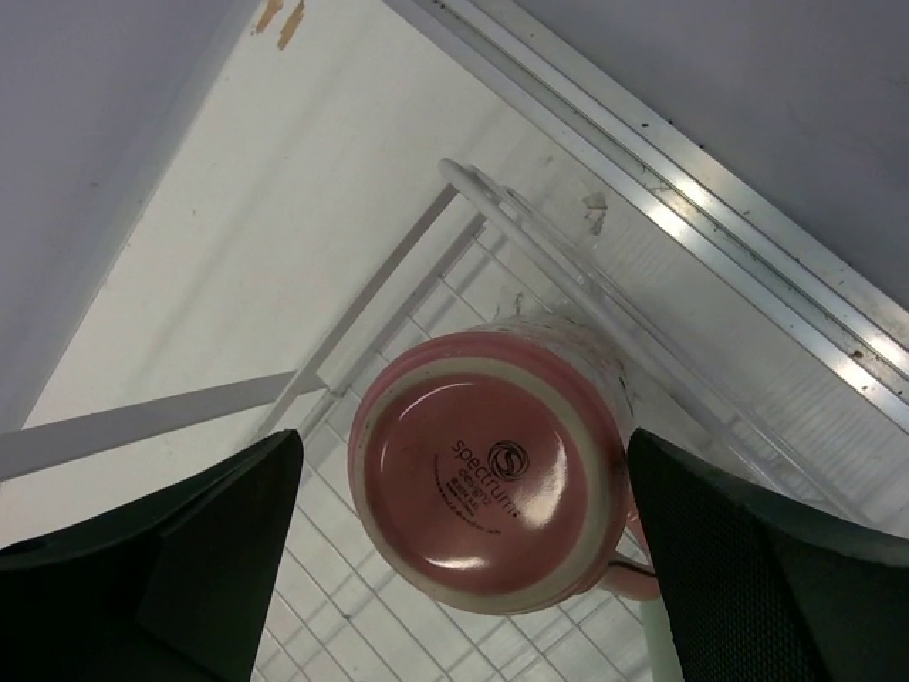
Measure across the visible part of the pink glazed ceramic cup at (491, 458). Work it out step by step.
Actual size ~ 8.3 cm
Opposite edges: (471, 329), (516, 613)
Apparent size = sqrt((516 - 471)**2 + (613 - 329)**2) = 288 px
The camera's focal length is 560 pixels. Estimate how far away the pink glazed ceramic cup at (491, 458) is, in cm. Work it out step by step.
Distance = focal length * actual size / apparent size = 560 * 8.3 / 288 = 16.1 cm
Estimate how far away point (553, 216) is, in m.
0.304
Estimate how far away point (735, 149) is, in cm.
28.1
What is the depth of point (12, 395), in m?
0.462
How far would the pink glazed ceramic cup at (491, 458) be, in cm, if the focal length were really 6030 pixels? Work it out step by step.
Distance = focal length * actual size / apparent size = 6030 * 8.3 / 288 = 173.8 cm
